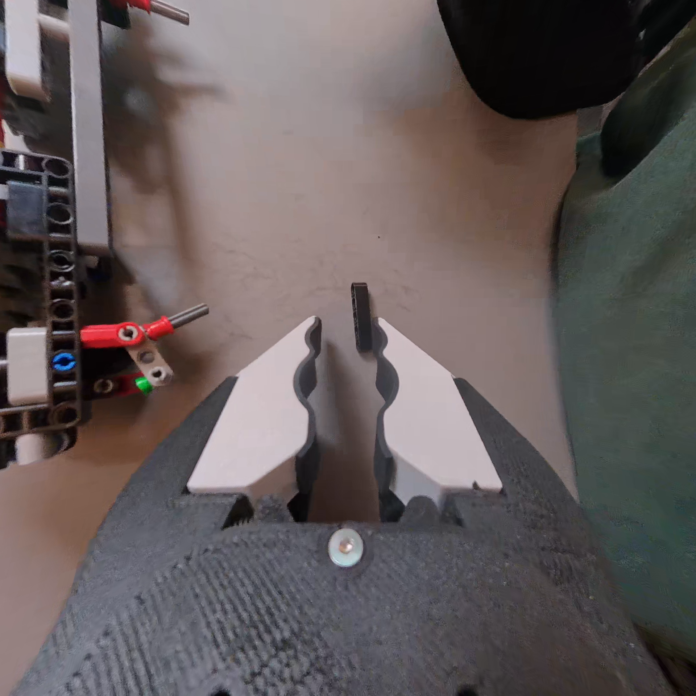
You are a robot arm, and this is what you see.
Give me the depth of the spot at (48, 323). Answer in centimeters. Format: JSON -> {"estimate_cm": 8.8}
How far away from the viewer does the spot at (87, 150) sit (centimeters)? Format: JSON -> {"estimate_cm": 10.0}
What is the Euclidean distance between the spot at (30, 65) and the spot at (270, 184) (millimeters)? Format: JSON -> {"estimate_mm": 90}
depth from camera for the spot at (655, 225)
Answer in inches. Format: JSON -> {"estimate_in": 6.2}
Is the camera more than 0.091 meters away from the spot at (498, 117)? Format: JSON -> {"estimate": true}
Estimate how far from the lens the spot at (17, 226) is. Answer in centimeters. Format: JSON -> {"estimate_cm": 8.9}
